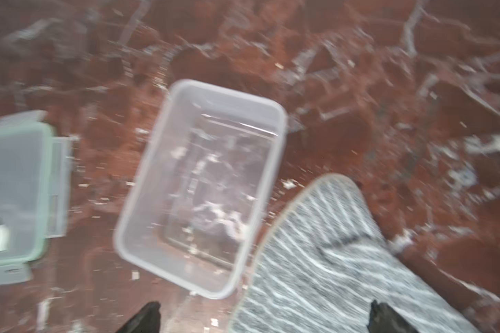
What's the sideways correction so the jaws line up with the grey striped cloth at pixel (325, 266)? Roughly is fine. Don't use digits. Six centimetres to the right.
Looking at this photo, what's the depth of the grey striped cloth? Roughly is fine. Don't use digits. Twenty-five centimetres.
